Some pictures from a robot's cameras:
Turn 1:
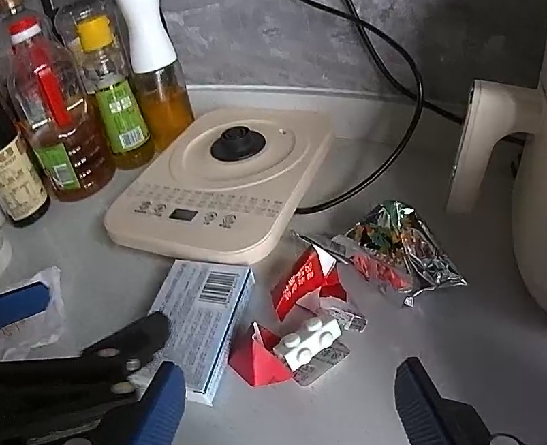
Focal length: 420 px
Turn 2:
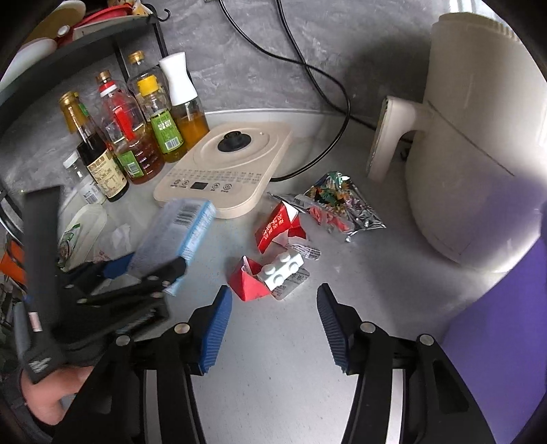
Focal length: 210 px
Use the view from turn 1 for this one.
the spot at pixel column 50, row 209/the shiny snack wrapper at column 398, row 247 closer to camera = the shiny snack wrapper at column 398, row 247
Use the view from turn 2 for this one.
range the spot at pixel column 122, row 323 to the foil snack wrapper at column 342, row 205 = 0.20 m
